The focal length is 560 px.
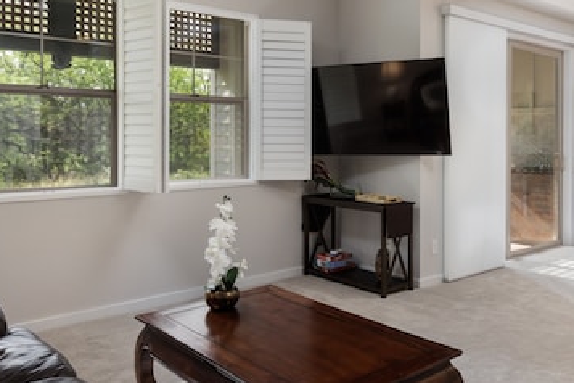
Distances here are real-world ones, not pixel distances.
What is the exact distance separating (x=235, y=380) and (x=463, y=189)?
343 cm

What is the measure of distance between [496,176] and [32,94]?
396cm

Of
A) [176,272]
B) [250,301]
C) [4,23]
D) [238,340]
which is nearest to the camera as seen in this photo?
[238,340]

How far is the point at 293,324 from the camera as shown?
2.56 m

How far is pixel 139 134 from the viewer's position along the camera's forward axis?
4006 mm

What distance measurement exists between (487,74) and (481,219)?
1.37 meters

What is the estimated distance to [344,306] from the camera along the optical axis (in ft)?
13.8

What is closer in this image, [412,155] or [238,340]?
[238,340]

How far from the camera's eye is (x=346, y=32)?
17.1ft

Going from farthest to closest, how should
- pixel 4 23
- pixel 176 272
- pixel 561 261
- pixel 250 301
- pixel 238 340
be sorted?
pixel 561 261 > pixel 176 272 > pixel 4 23 > pixel 250 301 > pixel 238 340

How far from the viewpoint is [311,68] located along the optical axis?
486 centimetres

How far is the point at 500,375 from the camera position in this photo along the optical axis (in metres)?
2.94

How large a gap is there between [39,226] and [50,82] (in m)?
0.96

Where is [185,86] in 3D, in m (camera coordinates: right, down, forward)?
(-0.79, -0.84, 4.54)

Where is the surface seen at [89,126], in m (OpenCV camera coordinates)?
(-1.38, -0.47, 4.15)

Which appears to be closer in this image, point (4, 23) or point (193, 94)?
point (4, 23)

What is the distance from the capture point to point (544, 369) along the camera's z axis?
2995 millimetres

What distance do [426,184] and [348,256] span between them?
1004 mm

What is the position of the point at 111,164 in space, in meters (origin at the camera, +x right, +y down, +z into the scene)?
(-1.24, -0.20, 4.22)

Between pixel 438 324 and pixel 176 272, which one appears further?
pixel 176 272

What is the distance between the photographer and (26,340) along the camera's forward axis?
2492 millimetres

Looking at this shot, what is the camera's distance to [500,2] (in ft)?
17.0

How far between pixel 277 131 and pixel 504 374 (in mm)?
2655
